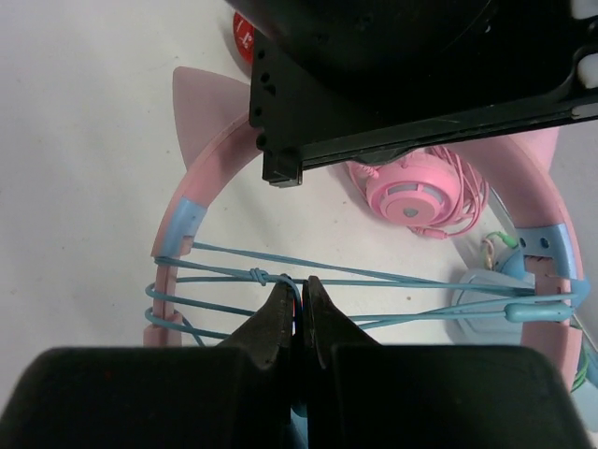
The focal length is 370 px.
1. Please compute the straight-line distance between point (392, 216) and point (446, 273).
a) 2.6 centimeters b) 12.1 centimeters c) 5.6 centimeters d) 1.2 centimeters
b) 12.1 centimeters
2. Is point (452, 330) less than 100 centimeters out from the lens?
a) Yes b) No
a) Yes
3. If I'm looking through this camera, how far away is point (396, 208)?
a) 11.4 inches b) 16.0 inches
b) 16.0 inches
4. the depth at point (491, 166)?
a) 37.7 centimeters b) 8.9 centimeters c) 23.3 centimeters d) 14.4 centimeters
d) 14.4 centimeters
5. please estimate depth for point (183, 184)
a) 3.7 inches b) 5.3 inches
b) 5.3 inches
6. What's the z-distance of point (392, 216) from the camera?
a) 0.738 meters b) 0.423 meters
b) 0.423 meters
